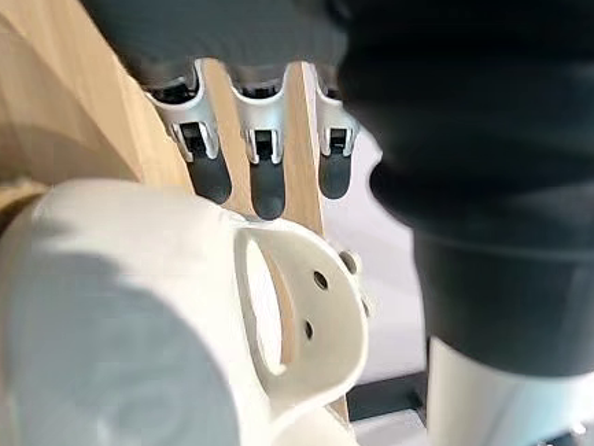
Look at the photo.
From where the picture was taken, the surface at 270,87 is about 111 mm away.
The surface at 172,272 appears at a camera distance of 98 mm.
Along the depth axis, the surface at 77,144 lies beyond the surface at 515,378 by 50 mm.
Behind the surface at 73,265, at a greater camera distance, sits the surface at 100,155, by 41 mm.
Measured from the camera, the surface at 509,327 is 59 mm away.
